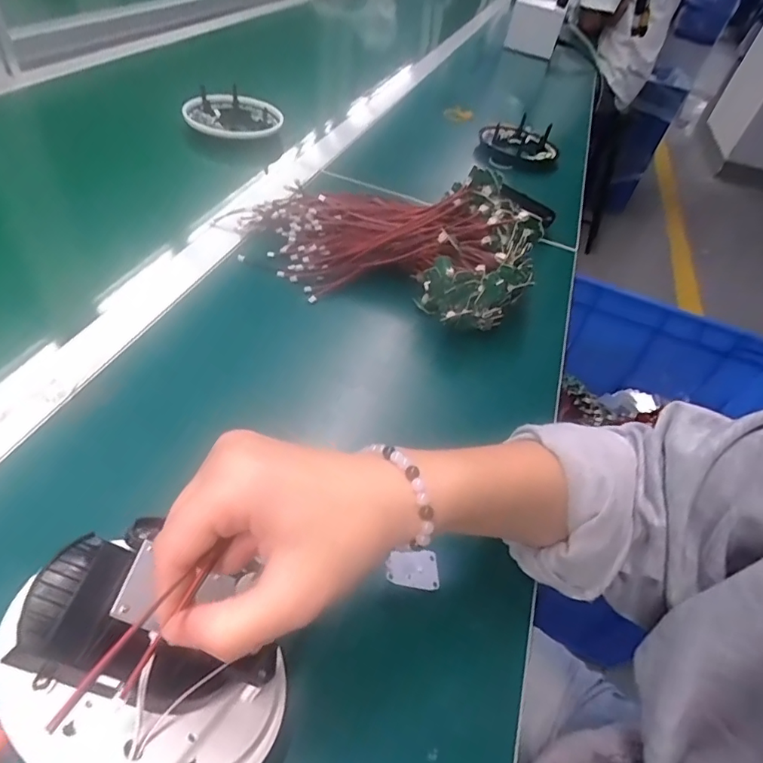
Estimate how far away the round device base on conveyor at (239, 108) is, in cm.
71.4
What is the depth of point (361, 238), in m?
0.475
